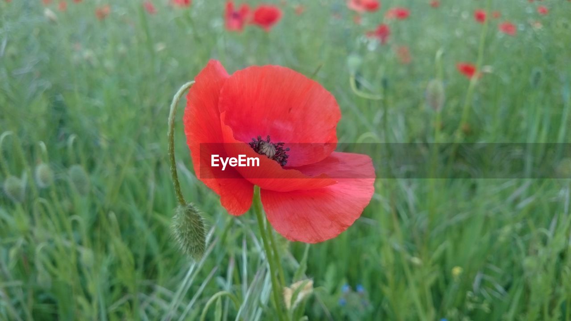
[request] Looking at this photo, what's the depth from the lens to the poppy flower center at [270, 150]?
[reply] Its depth is about 20.0 cm.
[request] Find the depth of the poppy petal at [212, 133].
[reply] Somewhere near 18.0 cm.
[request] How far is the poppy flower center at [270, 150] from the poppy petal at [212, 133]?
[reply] ~2.7 cm
